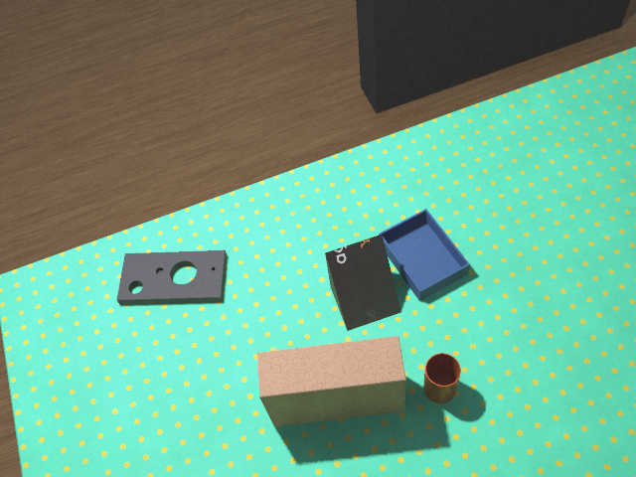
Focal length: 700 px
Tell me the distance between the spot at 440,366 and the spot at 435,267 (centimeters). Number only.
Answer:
13.1
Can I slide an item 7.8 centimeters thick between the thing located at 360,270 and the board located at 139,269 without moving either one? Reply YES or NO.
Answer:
YES.
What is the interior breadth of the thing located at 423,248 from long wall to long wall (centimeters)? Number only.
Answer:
6.3
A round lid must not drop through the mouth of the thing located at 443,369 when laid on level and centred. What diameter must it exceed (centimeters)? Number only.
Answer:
3.4
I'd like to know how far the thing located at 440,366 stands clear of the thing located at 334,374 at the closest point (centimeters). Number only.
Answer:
2.4
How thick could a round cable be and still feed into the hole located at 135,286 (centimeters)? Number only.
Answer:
1.7
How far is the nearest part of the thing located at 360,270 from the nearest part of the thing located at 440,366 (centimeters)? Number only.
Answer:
8.0
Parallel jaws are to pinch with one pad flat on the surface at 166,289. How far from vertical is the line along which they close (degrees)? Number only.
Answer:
0
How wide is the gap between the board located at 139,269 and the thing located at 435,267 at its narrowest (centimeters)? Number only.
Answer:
18.7
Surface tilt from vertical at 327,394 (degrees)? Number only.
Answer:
1
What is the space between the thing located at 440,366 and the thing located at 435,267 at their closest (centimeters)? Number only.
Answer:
8.7
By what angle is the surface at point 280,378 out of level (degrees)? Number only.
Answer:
0
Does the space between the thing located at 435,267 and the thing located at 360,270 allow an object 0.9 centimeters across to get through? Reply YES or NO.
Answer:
YES.
